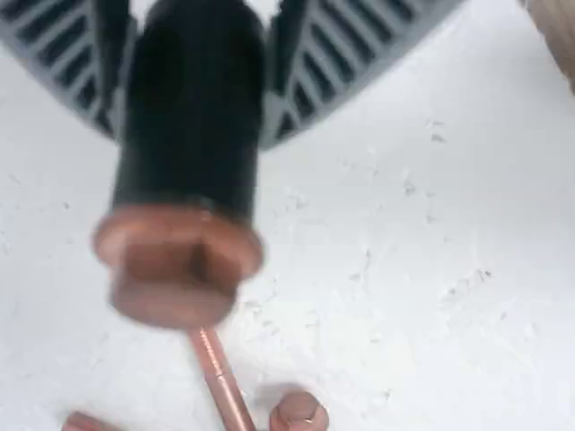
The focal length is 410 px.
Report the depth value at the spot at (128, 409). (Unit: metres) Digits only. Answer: 0.214
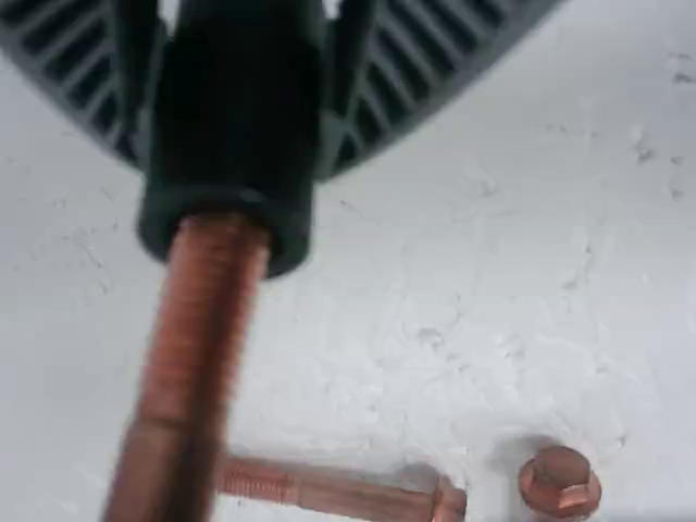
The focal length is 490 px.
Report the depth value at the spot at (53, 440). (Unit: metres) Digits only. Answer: 0.208
